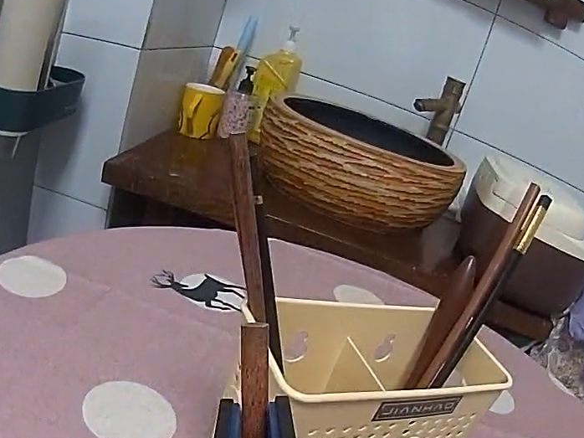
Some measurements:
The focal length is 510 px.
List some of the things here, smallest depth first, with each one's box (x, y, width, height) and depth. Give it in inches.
yellow cup: [178, 82, 48, 58], 39.4 in
yellow soap bottle: [248, 26, 54, 116], 41.0 in

